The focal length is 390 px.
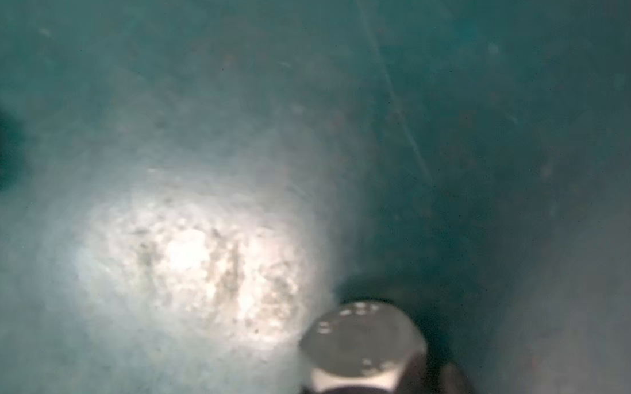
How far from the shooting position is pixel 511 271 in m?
0.084

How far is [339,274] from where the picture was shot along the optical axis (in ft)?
0.309

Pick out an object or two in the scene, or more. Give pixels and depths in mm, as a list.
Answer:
- silver bolt (364, 352): 81 mm

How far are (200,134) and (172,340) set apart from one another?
50mm

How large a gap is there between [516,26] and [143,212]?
9.4 cm

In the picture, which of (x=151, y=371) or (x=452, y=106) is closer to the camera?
(x=452, y=106)

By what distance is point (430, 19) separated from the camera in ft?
0.250

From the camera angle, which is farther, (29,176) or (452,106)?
(29,176)

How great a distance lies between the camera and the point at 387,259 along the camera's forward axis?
9.0cm

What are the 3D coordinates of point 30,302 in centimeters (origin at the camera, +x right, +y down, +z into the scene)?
(-7.1, 2.5, 11.5)

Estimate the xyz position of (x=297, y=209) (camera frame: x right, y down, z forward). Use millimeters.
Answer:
(-3, 2, 93)

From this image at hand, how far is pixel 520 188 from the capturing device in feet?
0.261

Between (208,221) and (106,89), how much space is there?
36mm

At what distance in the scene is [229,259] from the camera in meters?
0.100

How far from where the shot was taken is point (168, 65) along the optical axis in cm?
9.2

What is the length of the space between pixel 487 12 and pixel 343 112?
3.6 centimetres

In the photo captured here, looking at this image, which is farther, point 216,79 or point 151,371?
point 151,371

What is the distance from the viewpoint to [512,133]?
3.04 inches
